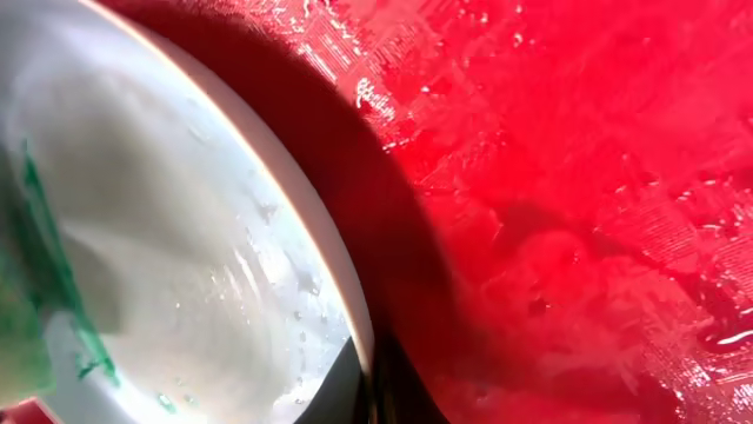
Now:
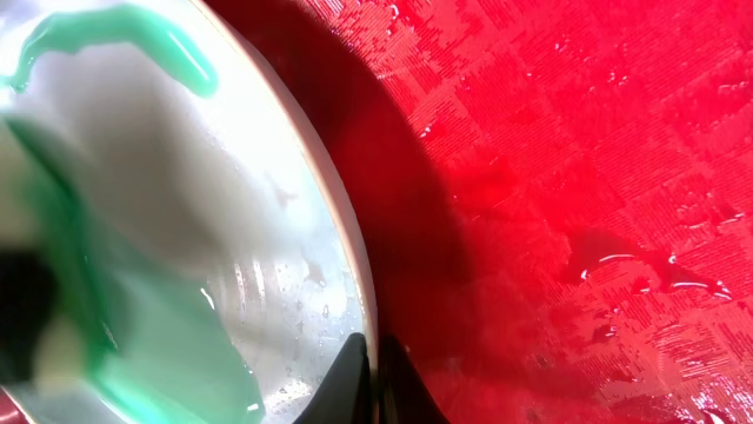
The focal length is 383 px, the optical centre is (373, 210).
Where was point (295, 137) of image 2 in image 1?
[230, 126]
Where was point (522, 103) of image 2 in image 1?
[435, 75]
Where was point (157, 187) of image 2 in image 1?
[118, 184]
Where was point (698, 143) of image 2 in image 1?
[607, 104]
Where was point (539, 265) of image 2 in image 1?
[470, 240]
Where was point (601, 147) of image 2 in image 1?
[515, 115]
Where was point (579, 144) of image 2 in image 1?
[493, 113]
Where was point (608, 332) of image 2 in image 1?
[544, 304]
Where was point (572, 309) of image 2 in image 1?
[506, 283]
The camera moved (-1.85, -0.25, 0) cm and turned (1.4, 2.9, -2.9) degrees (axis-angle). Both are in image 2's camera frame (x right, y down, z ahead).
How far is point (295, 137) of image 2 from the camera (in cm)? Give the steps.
Match in image 1: (230, 126)
Lens distortion: small
Without the rotation = (230, 126) rotated by (-1.4, -2.9, 2.9) degrees = (213, 126)
Disparity in x = 213 − 295 = -82 px
Pixels from centre = 213 − 373 = -160 px
Depth = (focal length × move right − pixels from centre × move ahead) / disparity = (383 × (-1.85) − (-160) × 0) / (-82) = (-708.55 − 0) / (-82) = -708.55 / (-82) = 8.6 cm
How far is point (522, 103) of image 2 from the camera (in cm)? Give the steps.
Match in image 1: (435, 75)
Lens distortion: small
Without the rotation = (435, 75) rotated by (-1.4, -2.9, 2.9) degrees = (421, 89)
Disparity in x = 421 − 522 = -101 px
Pixels from centre = 421 − 373 = 48 px
Depth = (focal length × move right − pixels from centre × move ahead) / disparity = (383 × (-1.85) − 48 × 0) / (-101) = (-708.55 − 0) / (-101) = -708.55 / (-101) = 7.0 cm
